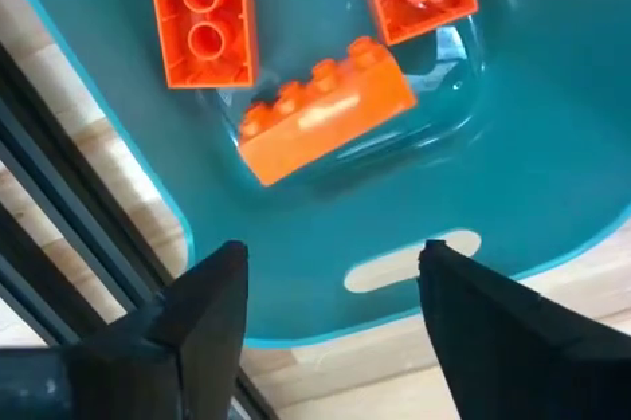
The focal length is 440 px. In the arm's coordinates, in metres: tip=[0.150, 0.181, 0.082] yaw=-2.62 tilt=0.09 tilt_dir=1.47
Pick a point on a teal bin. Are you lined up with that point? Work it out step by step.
Teal bin: pixel (561, 138)
Where the gripper would land: (329, 143)
Gap right in the picture ≈ 0.071 m
Gap up in the picture ≈ 0.021 m
Picture right, in the arm's axes = (cos(yaw), sin(yaw)) = (cos(-2.62), sin(-2.62)) = (-0.867, -0.498)
Picture up, in the arm's axes = (-sin(yaw), cos(yaw)) = (0.498, -0.867)
Move = gap right × picture right + gap up × picture up = 0.071 × (-0.867, -0.498) + 0.021 × (0.498, -0.867) = (-0.051, -0.054) m
New position = tip + move = (0.150, 0.181) + (-0.051, -0.054) = (0.099, 0.127) m
Length of the move = √((-0.051)² + (-0.054)²) = 0.074 m
Lined up (within 0.02 m)? 0.074 ≥ 0.02, so no
